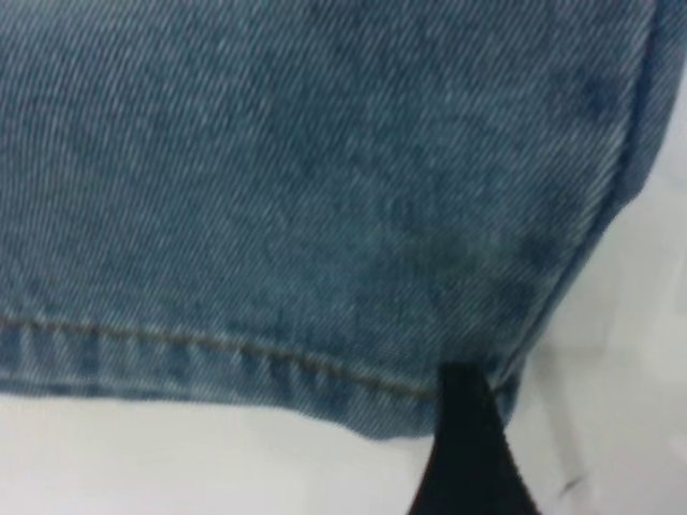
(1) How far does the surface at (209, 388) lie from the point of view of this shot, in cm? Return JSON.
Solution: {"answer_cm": 14.7}
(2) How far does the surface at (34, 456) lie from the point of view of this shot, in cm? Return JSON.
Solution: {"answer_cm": 16.0}
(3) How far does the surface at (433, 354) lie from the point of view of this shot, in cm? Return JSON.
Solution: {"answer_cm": 13.1}
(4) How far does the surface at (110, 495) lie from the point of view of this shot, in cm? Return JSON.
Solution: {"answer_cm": 16.3}
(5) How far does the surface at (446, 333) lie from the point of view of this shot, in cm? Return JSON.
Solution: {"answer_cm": 12.7}
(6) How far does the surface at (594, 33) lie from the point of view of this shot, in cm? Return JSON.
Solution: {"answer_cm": 9.9}
